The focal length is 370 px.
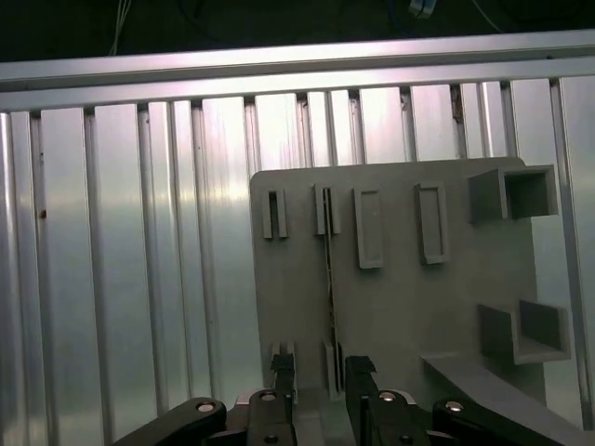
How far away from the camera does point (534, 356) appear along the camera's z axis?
23.2 centimetres

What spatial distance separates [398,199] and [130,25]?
3.903 ft

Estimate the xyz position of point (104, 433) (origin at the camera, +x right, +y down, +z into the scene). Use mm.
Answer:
(-138, 148, 263)

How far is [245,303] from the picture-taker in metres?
0.270

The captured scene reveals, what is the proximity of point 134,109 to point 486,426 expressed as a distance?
0.285 meters

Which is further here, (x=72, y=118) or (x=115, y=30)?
(x=115, y=30)

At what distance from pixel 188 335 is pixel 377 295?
141 mm

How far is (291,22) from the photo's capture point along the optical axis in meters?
1.123

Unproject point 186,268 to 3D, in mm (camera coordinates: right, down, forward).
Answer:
(-81, 30, 271)

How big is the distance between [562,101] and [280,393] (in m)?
0.313

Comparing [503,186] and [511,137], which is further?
[511,137]

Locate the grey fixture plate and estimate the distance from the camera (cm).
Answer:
(400, 308), 26.6 cm

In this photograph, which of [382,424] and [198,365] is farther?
[198,365]

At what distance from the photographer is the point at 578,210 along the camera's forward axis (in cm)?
28.2

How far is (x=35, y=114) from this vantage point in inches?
10.83

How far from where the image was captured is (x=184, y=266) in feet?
0.891

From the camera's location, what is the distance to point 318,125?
280 millimetres

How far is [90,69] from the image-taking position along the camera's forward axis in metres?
0.270
